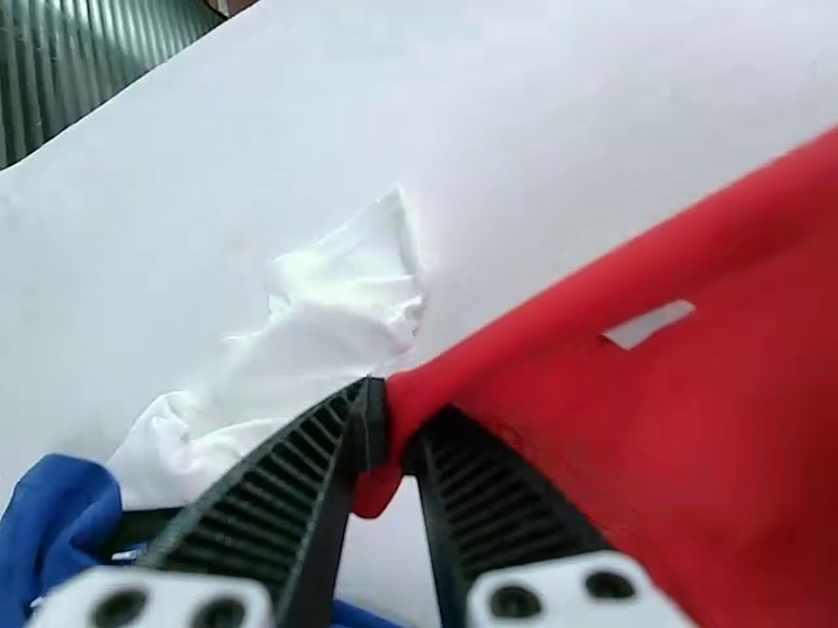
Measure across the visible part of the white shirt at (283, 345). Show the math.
Physical size: about 20.3 cm
Opposite edges: (108, 467), (416, 254)
Size in pixels = sqrt((416 - 108)^2 + (467 - 254)^2) = 374 px
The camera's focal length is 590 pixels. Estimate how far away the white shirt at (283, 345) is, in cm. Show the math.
Depth = focal length * physical size / size in pixels = 590 * 20.3 / 374 = 32.0 cm
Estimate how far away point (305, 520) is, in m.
0.09
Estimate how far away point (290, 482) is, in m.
0.10
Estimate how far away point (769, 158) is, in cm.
28.1
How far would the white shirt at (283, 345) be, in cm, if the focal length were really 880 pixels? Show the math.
Depth = focal length * physical size / size in pixels = 880 * 20.3 / 374 = 47.8 cm
